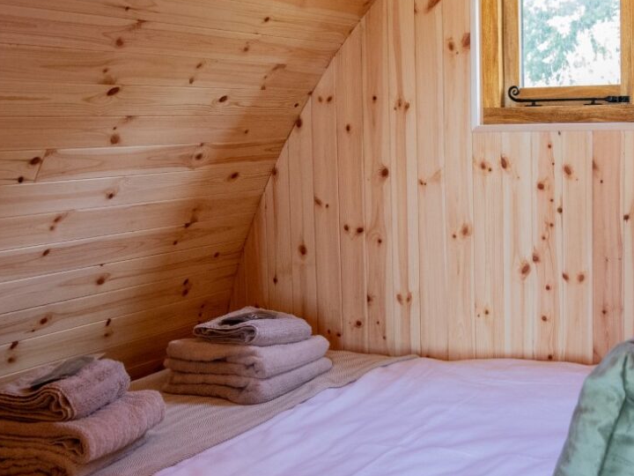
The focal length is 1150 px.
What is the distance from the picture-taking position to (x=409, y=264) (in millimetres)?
3667

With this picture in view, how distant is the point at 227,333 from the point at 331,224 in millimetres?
761

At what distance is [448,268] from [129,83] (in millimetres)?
1253

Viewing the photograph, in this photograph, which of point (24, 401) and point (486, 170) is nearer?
point (24, 401)

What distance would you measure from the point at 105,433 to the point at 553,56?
1.79 metres

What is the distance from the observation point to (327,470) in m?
2.45

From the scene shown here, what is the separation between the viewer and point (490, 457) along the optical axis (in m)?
2.46

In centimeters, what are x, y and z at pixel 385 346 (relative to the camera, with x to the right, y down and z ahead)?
(22, 36, 374)

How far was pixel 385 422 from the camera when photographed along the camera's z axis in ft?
9.15

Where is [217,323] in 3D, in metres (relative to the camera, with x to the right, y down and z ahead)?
(-0.27, 0.24, 3.19)

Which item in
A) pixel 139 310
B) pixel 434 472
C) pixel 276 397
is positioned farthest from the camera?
pixel 139 310

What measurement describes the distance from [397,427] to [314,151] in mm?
1288

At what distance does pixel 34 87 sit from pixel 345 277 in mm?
1444

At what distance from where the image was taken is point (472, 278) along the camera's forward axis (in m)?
3.57

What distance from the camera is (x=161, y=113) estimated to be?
120 inches

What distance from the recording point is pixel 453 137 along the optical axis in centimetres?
355

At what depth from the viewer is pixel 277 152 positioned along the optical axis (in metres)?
3.80

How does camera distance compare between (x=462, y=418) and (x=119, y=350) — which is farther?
(x=119, y=350)

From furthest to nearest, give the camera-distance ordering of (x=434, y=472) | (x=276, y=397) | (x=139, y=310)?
(x=139, y=310), (x=276, y=397), (x=434, y=472)

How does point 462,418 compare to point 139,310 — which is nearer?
point 462,418

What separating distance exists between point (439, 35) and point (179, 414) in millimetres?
1422

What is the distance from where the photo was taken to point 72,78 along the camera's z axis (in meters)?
2.68

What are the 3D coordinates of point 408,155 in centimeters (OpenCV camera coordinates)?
(29, -26, 363)
